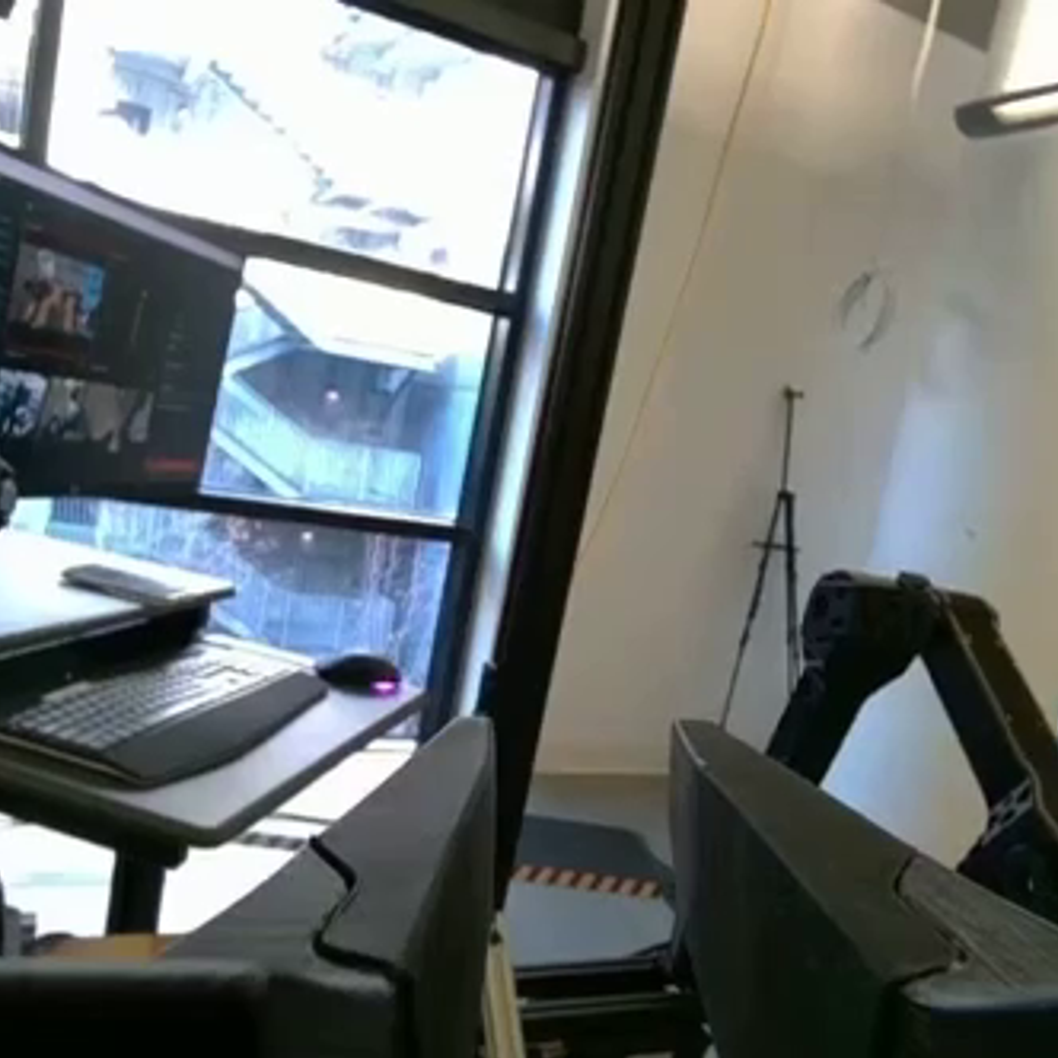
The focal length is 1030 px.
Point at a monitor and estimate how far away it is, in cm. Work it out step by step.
Position in the image: (65, 301)
Edges: (21, 488), (83, 185)
Apparent size = sqrt((83 - 21)^2 + (488 - 185)^2) = 309 px
True size: about 34.6 cm
Distance = focal length * true size / apparent size = 1030 * 34.6 / 309 = 115.3 cm
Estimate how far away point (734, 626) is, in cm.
380.8
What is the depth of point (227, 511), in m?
3.525
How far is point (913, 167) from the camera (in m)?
3.417
